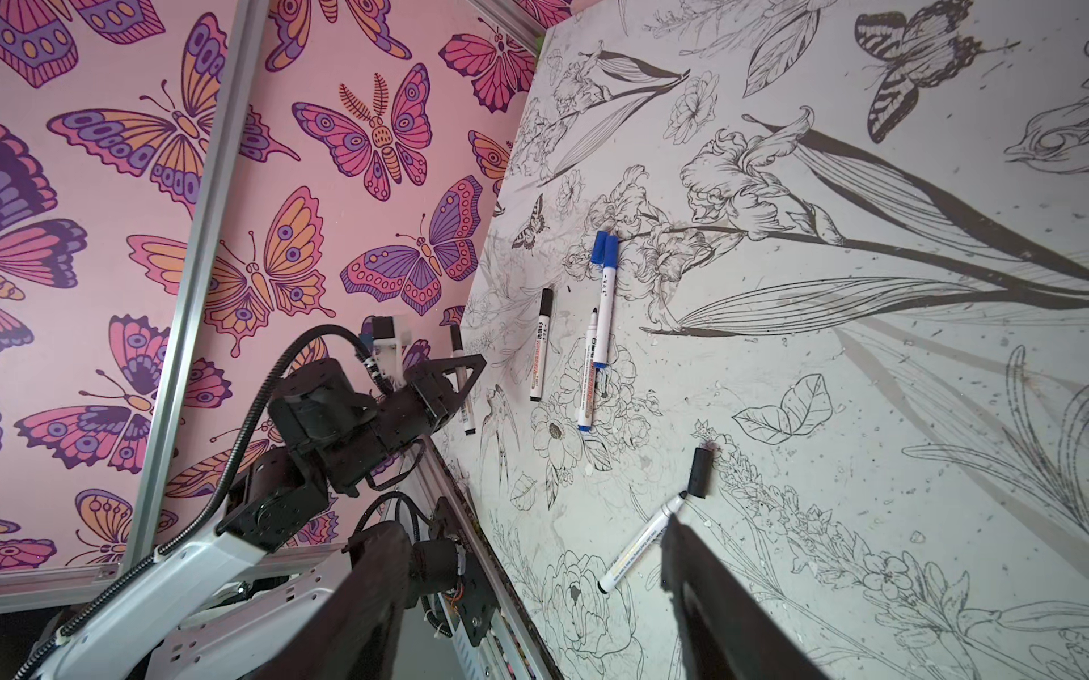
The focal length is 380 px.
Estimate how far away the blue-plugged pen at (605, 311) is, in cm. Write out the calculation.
True size ≈ 13.8 cm
Endpoints: (600, 368), (612, 235)
Size in pixels = √((612 − 600)² + (368 − 235)²) = 134 px
Distance from the camera = focal length × true size ÷ size in pixels = 380 × 13.8 ÷ 134 = 39.1 cm
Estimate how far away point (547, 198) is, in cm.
55.3
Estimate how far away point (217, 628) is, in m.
0.378
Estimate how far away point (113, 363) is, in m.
0.543
